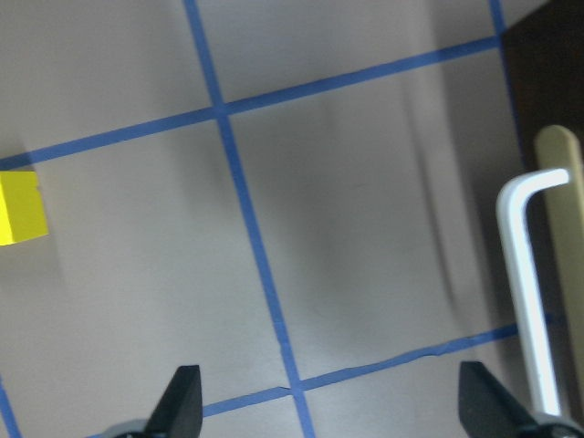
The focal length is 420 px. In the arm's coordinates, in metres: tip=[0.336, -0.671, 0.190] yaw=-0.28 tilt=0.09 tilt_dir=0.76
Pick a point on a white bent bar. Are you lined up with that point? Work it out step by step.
White bent bar: pixel (522, 187)
Where the gripper would land: (300, 280)
Gap right in the picture ≈ 0.106 m
Gap up in the picture ≈ 0.070 m
Picture right, in the arm's axes = (cos(yaw), sin(yaw)) = (cos(-0.28), sin(-0.28)) = (0.961, -0.276)
Picture up, in the arm's axes = (-sin(yaw), cos(yaw)) = (0.276, 0.961)
Move = gap right × picture right + gap up × picture up = 0.106 × (0.961, -0.276) + 0.070 × (0.276, 0.961) = (0.121, 0.038) m
Goal = tip + move = (0.336, -0.671) + (0.121, 0.038) = (0.457, -0.633) m
Length of the move = √(0.121² + 0.038²) = 0.127 m
Lined up (within 0.02 m)? 0.127 ≥ 0.02, so no
